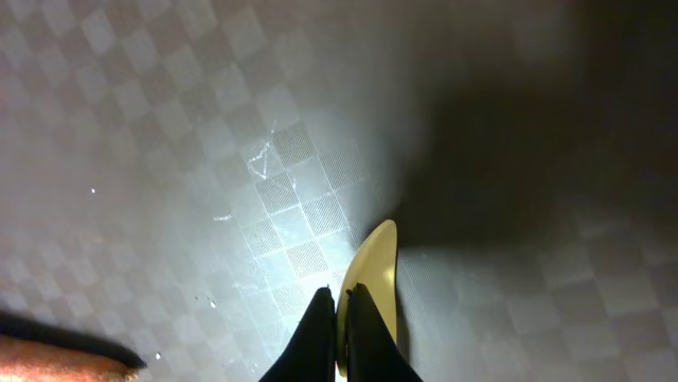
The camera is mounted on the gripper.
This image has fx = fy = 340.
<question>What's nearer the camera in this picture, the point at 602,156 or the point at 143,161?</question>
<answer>The point at 602,156</answer>
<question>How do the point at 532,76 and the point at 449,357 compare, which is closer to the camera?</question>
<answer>The point at 532,76</answer>
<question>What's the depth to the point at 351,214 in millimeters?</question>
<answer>Around 111 mm</answer>
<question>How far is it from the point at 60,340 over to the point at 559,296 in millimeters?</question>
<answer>Around 208 mm</answer>
